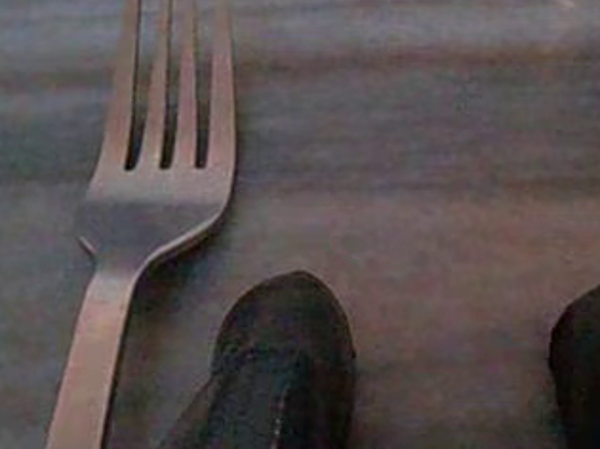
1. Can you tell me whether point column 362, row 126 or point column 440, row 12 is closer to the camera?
point column 362, row 126
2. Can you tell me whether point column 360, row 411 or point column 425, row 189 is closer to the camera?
point column 360, row 411
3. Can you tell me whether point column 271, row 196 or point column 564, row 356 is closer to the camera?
point column 564, row 356
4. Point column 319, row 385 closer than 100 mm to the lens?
yes
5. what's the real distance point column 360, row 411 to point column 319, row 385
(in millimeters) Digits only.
16
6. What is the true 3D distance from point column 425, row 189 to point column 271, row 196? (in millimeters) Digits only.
25
